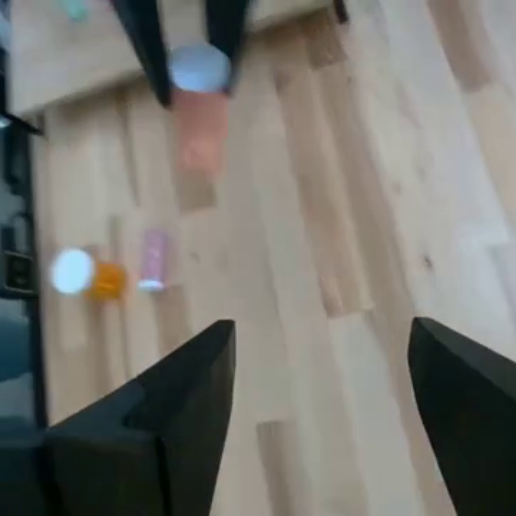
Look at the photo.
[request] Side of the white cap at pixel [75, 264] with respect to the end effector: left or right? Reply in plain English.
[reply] With the gripper as reference, the white cap at pixel [75, 264] sits to the left.
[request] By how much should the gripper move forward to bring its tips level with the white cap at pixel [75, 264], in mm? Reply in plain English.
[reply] In the pointing direction, the distance still to close between the jaws and the white cap at pixel [75, 264] is 324 mm.
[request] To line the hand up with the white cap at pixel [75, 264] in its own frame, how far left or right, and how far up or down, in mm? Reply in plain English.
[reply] Aligning the claw with the white cap at pixel [75, 264] in the gripper frame takes 210 mm to the left and 105 mm down.
